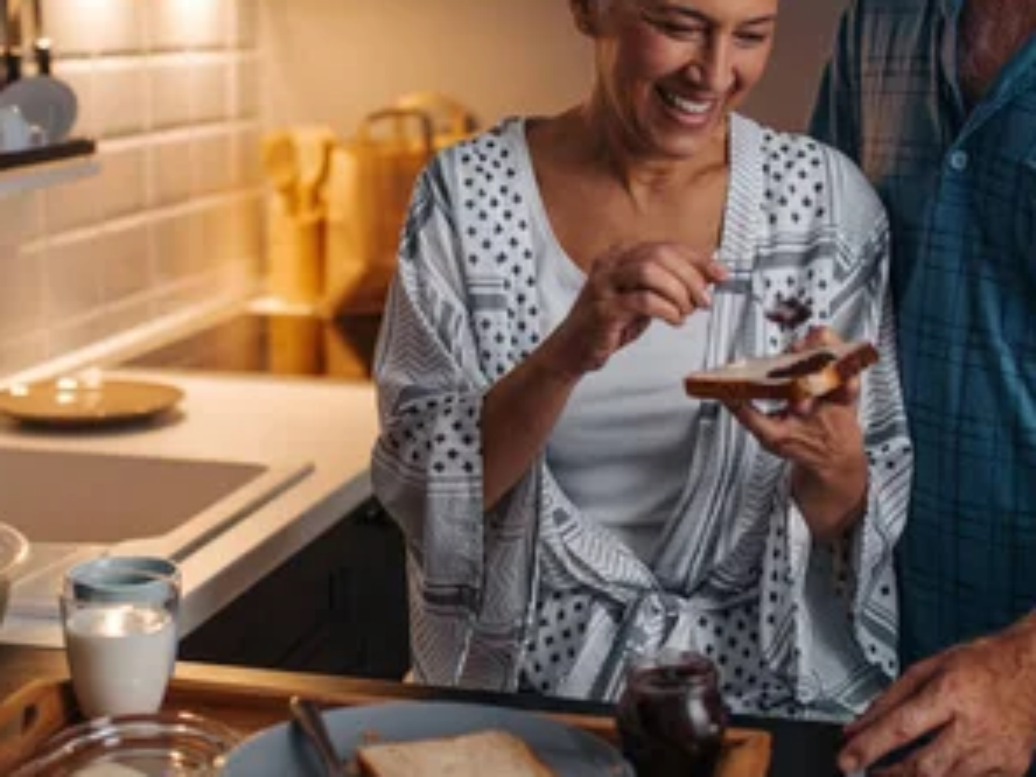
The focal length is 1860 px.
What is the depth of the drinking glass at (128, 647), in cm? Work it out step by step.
Endpoints: (120, 556), (120, 717)
Physical span ≈ 11.7 cm
Span in pixels = 717 − 556 = 161 px
Depth = focal length × physical span / span in pixels = 1860 × 11.7 / 161 = 135.2 cm
